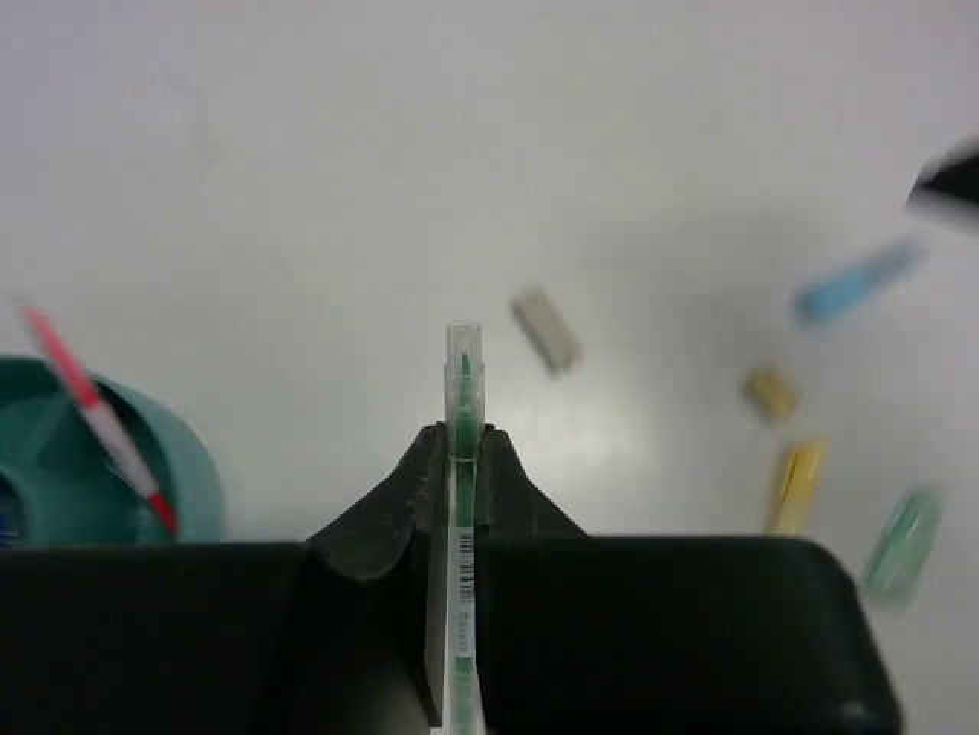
- Would the whitish rectangular eraser seen at (536,313) make it through a 5 cm-wide passage?
- Yes
- What would a ruler say the whitish rectangular eraser seen at (536,313) is, lengthwise?
- Somewhere around 5.6 cm.
